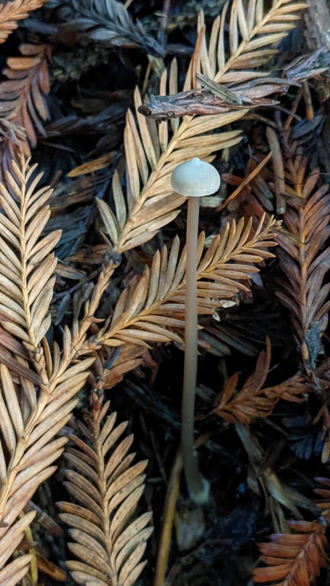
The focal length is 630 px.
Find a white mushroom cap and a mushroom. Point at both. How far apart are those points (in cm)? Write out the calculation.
White mushroom cap: at (195, 178), depth ≈ 13.4 cm
Mushroom: at (192, 187), depth ≈ 13.4 cm
Offset across the image ≈ 0.2 cm
Depth offset = 13.4 − 13.4 = 0.0 cm
Straight-line distance = √(offset across the image² + depth offset²) = √(0.2² + 0.0²) = 0.2 cm
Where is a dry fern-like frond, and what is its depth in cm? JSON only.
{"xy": [169, 285], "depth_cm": 14.6}
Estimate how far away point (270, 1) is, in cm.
16.7
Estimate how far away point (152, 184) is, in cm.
15.4
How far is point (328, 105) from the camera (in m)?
0.17
